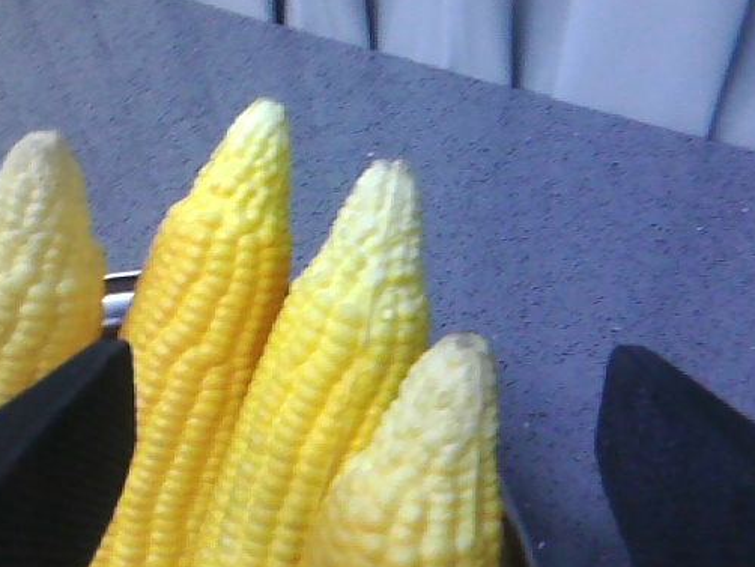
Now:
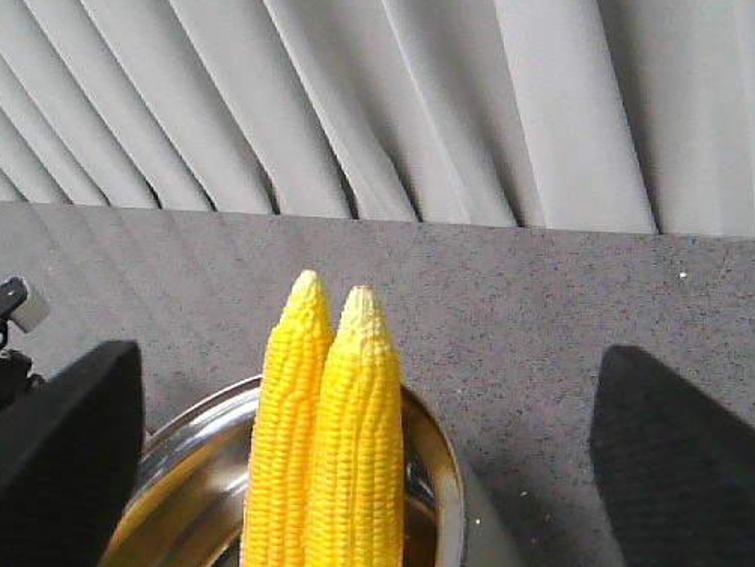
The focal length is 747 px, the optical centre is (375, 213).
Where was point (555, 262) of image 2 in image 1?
[563, 148]
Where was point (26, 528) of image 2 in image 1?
on the gripper
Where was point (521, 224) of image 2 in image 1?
[516, 85]
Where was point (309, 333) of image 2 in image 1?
[250, 232]
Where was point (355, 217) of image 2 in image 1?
[280, 21]
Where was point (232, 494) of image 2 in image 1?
hidden
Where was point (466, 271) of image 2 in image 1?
[434, 134]
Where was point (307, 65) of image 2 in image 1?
out of view
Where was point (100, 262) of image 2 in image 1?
out of view
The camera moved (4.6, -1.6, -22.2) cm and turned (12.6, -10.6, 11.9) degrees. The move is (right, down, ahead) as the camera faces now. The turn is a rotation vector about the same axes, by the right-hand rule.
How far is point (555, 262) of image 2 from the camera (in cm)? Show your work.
In image 1: (563, 148)
Lens distortion: small
Without the rotation = (563, 148) rotated by (-12.6, 10.6, -11.9) degrees = (717, 258)
Disparity in x = 717 − 555 = 162 px
Pixels from centre = 717 − 375 = 342 px
Depth = (focal length × move right − pixels from centre × move ahead) / disparity = (747 × 4.6 − 342 × (-22.2)) / 162 = (3436.2 − (-7592.4)) / 162 = 11028.6 / 162 = 68.1 cm
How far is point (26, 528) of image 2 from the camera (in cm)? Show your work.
In image 1: it moves with the camera, so can't triangulate
Depth by eye ≈ 8.2 cm
